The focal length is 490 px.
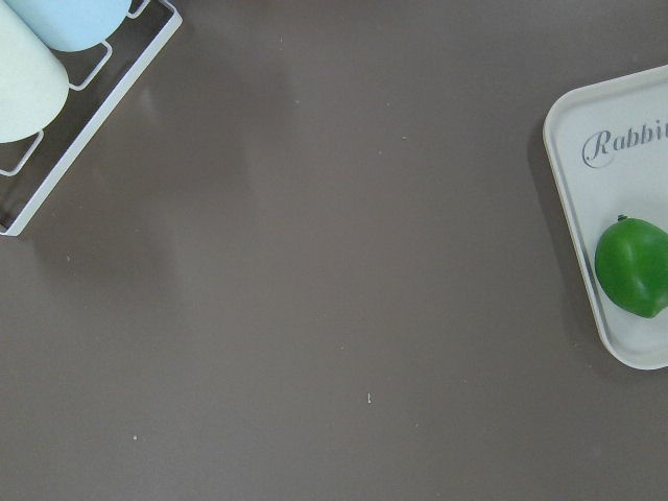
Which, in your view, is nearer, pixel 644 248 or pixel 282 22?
pixel 644 248

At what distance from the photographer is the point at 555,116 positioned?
37.9cm

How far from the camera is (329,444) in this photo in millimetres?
381

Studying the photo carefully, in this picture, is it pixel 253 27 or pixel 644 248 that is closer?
pixel 644 248

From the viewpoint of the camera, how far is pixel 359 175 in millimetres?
387

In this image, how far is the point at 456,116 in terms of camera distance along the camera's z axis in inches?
15.21

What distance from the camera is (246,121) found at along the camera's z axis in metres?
0.392

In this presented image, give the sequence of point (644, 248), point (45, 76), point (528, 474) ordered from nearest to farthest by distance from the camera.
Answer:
point (45, 76)
point (644, 248)
point (528, 474)

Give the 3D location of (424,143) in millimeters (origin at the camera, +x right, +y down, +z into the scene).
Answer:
(71, -87, 386)

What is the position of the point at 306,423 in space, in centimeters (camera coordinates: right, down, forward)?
(-2.2, 13.4, 38.2)

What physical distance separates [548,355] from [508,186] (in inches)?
5.34

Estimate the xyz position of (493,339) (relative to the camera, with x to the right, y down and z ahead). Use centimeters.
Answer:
(12.4, 6.7, 37.9)

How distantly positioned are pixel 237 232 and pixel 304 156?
0.081 metres

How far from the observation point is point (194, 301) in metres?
0.388

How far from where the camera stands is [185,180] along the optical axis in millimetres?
392

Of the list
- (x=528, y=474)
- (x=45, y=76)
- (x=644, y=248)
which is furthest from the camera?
(x=528, y=474)

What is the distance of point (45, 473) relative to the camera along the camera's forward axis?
387mm

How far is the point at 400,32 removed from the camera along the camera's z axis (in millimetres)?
390

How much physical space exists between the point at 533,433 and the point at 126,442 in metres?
0.320

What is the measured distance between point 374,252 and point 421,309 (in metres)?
0.058

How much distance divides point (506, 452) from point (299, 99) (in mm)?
322

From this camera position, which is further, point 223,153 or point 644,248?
point 223,153

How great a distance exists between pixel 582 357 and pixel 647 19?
0.899 feet
